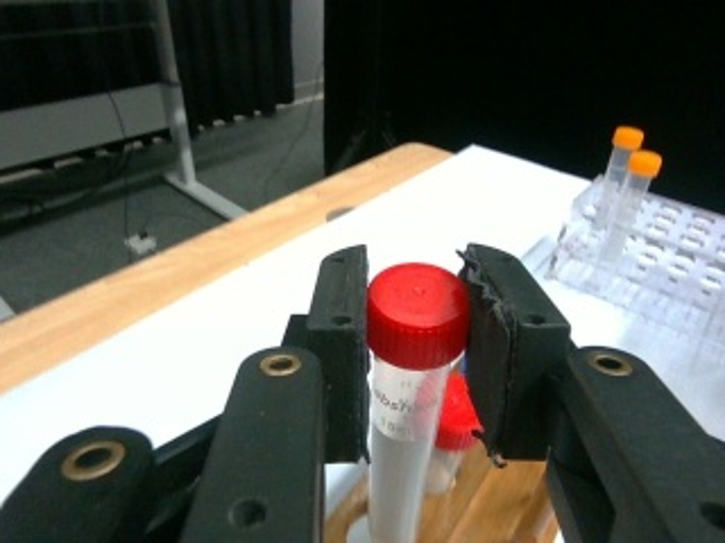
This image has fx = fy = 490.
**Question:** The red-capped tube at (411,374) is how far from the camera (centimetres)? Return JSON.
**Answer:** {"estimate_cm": 9.2}

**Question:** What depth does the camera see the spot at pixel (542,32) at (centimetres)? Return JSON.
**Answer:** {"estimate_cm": 105.8}

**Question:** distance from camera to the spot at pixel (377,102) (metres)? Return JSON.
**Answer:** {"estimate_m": 1.499}

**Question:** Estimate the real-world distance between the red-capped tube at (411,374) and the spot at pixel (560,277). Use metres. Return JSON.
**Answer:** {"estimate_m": 0.369}

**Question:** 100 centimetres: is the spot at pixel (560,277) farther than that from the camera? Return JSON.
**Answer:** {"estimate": false}

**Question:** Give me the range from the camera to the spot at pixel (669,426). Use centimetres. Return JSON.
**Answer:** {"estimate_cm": 5.7}

